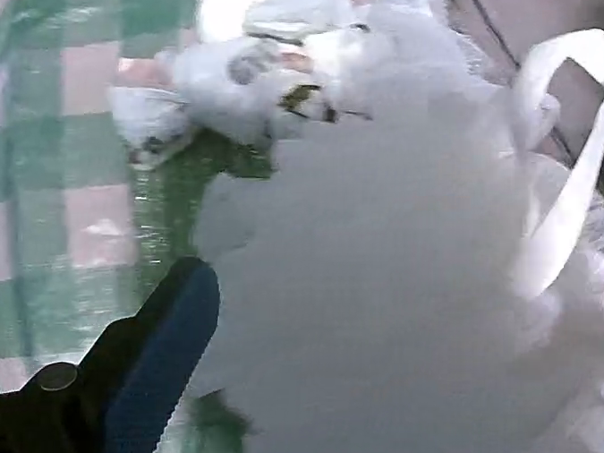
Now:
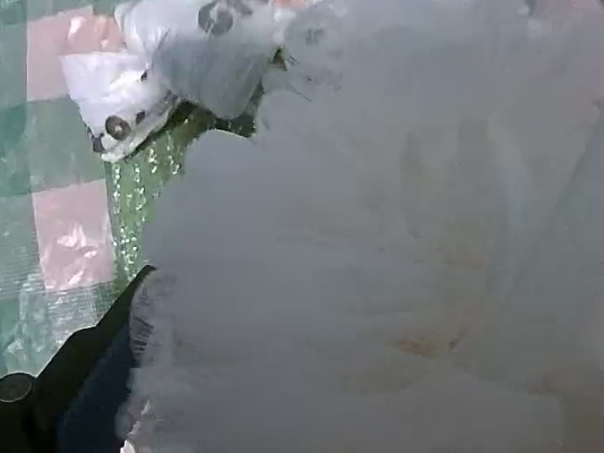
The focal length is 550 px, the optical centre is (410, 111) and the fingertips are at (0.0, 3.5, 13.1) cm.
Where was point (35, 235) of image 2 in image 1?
[65, 223]
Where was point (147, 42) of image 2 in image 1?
[186, 85]
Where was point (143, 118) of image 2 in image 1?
[176, 140]
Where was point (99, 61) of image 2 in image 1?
[144, 94]
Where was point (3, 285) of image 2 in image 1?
[33, 262]
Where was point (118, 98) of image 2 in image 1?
[158, 124]
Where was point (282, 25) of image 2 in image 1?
[289, 81]
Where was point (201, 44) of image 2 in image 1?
[229, 90]
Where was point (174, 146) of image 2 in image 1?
[190, 162]
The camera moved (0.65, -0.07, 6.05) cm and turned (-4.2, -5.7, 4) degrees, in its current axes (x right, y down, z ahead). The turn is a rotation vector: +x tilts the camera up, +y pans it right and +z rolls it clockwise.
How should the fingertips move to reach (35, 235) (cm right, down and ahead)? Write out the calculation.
Match in image 1: (65, 223)
Lens distortion: too large to triangulate
Depth ≈ 15.4 cm
Right of the camera ≈ -13.0 cm
Down from the camera ≈ 4.2 cm
Offset = (right, down, depth) - fingertips = (-13.0, 4.2, 15.4) - (0.0, 3.5, 13.1) = (-13.0, 0.7, 2.3) cm
Is that point where the fingertips would close? no
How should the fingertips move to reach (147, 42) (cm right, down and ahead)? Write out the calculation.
Match in image 1: (186, 85)
Lens distortion: significant, but it mostly cancels in the depth
Without the rotation = (186, 85) rotated by (4.2, 5.7, -4) degrees = (244, 59)
Parallax in x = 244 - 147 = 97 px
Pixels from centre = 244 - 410 = -166 px
Depth = (focal length × move right - pixels from centre × move ahead) / parallax = (550 × 0.65 - (-166) × 6.05) / 97 = (357.5 - (-1004.3)) / 97 = 1361.8 / 97 = 14.0 cm
Right of the camera ≈ -7.4 cm
Down from the camera ≈ -1.9 cm
Offset = (right, down, depth) - fingertips = (-7.4, -1.9, 14.0) - (0.0, 3.5, 13.1) = (-7.4, -5.4, 0.9) cm
Is that point where the fingertips would close? no
